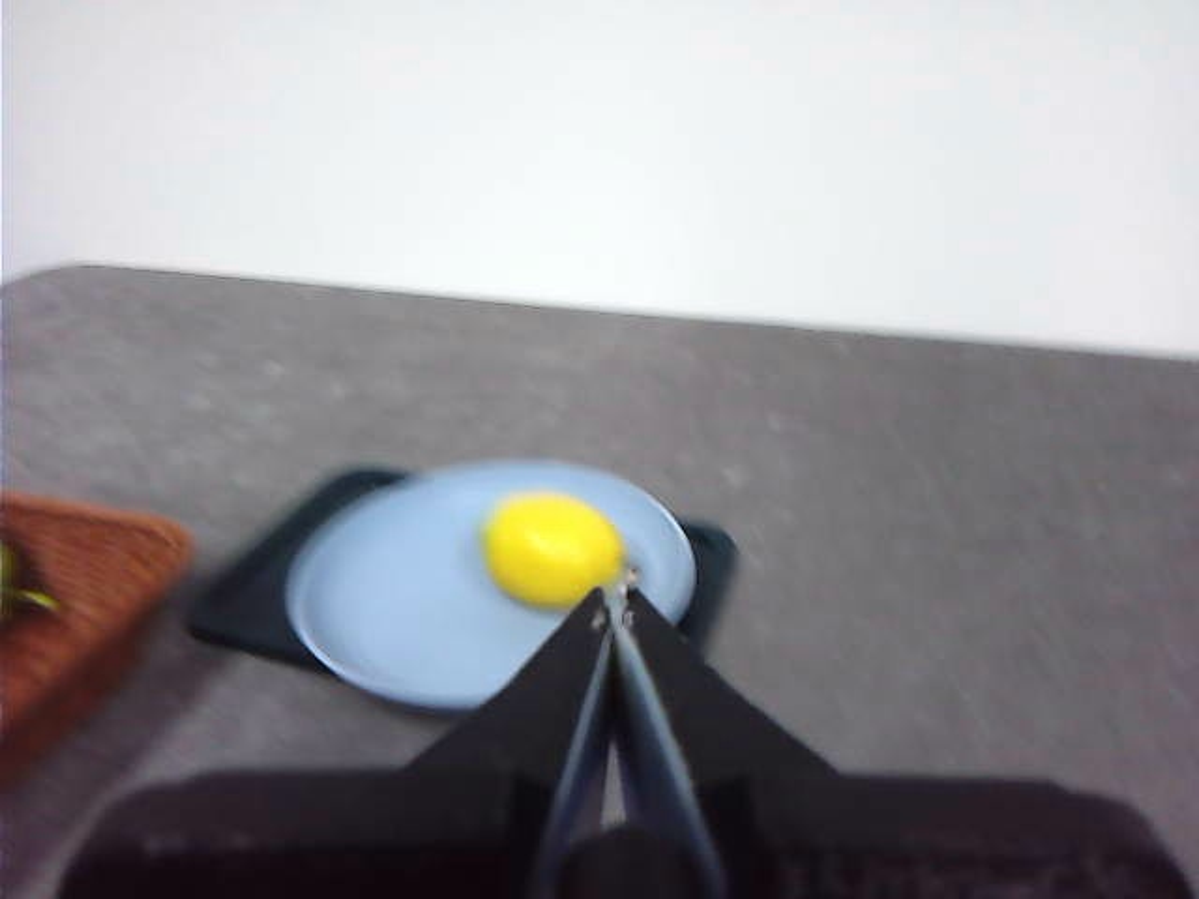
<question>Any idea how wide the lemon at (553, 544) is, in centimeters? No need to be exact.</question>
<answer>Just about 7 cm.</answer>
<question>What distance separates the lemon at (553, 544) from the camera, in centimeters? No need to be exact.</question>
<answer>That's 41 cm.</answer>
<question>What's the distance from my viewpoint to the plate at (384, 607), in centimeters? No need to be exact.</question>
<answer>I'd estimate 44 cm.</answer>
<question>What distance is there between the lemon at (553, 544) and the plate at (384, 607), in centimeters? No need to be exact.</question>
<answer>About 10 cm.</answer>
